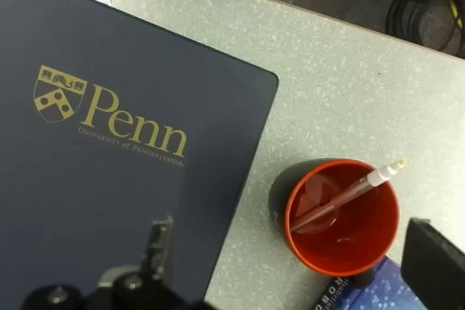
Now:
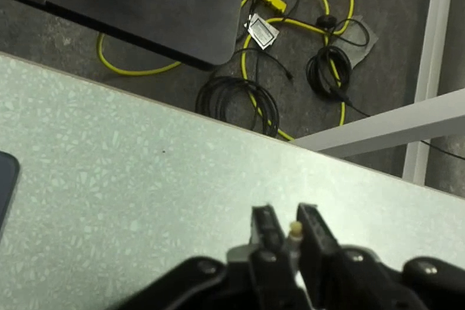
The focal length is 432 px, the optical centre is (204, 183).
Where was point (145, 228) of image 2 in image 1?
[358, 131]
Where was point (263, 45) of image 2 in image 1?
out of view
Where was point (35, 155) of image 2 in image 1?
[287, 74]
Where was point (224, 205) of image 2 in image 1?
[422, 119]
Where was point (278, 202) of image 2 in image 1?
out of view
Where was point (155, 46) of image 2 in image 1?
out of view
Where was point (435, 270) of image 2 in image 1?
on the gripper
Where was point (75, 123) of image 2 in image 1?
[316, 50]
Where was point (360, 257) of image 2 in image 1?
on the gripper
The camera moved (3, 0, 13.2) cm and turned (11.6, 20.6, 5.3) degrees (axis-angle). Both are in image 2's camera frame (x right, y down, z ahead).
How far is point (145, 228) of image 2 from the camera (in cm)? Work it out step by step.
In image 1: (358, 131)
Lens distortion: small
Without the rotation = (358, 131) rotated by (-11.6, -20.6, -5.3) degrees = (195, 214)
Parallax in x = 195 − 145 = 50 px
Pixels from centre = 195 − 204 = -9 px
Depth = (focal length × move right − pixels from centre × move ahead) / parallax = (432 × 3 − (-9) × 13.2) / 50 = (1296 − (-118.8)) / 50 = 1414.8 / 50 = 28.3 cm
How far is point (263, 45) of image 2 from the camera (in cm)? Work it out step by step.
In image 1: out of view, so can't triangulate
Depth by eye ≈ 132.1 cm
